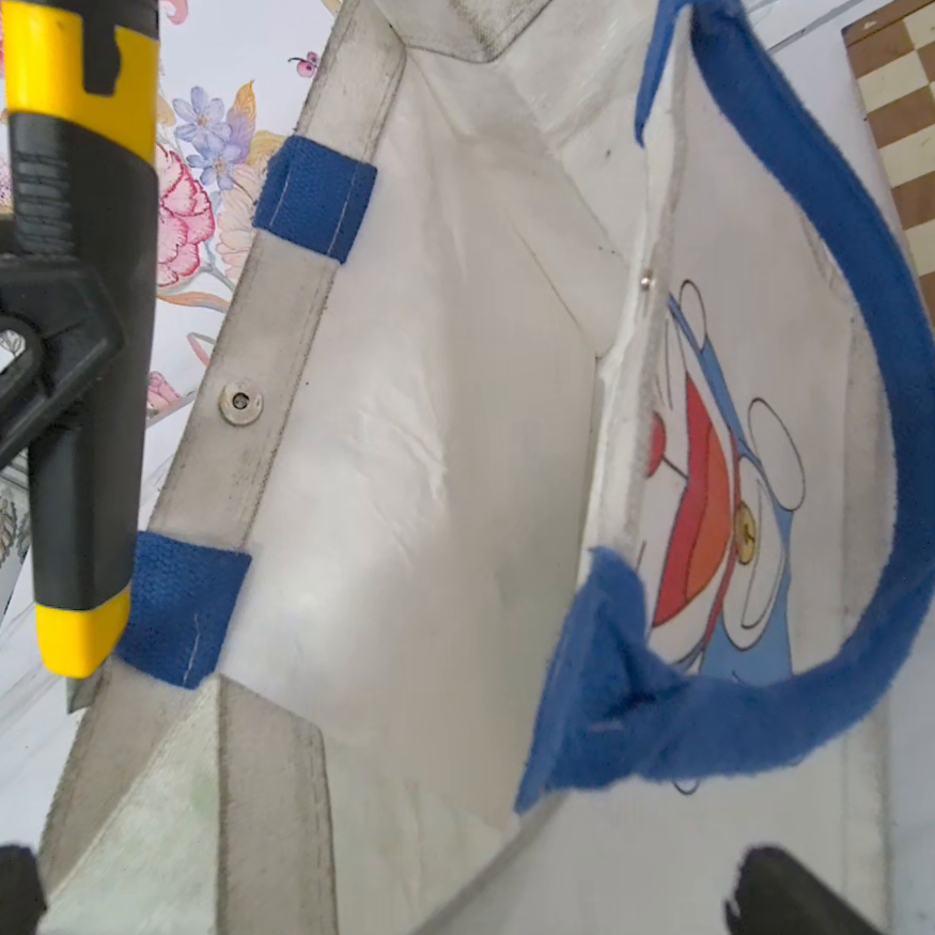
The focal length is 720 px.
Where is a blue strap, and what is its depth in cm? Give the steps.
Location: (316, 184)
Endpoints: (266, 177), (362, 216)
Size in the image = √((362 - 266)² + (216 - 177)²) = 104 px
Actual size ≈ 3.6 cm
Distance = focal length × actual size / size in the image = 720 × 3.6 / 104 = 24.9 cm
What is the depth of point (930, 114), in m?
0.33
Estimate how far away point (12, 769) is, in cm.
66.8
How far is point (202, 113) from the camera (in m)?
0.56
